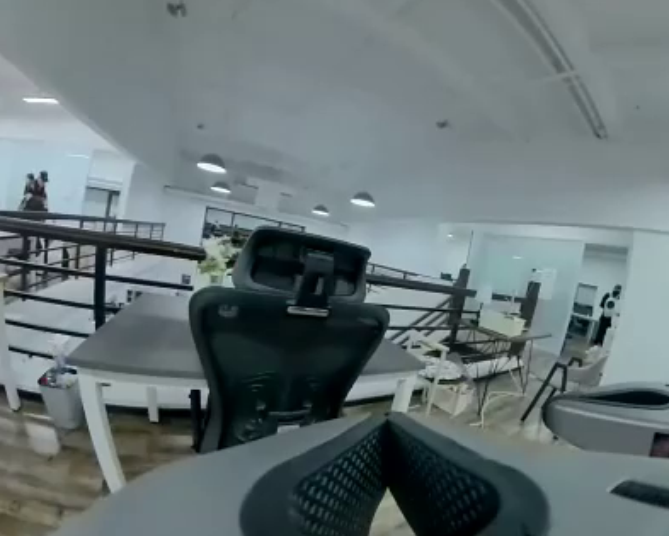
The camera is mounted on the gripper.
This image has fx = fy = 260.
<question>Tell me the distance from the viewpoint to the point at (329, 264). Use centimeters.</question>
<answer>It's roughly 54.2 cm from the lens.</answer>
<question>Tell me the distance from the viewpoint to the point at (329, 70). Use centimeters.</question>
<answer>It's roughly 281.2 cm from the lens.</answer>
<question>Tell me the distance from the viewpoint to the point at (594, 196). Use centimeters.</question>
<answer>It's roughly 213.0 cm from the lens.</answer>
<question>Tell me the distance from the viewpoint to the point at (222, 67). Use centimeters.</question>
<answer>It's roughly 285.0 cm from the lens.</answer>
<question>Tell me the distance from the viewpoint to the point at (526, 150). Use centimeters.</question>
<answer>It's roughly 286.9 cm from the lens.</answer>
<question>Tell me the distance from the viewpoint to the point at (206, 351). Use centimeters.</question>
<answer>It's roughly 59.1 cm from the lens.</answer>
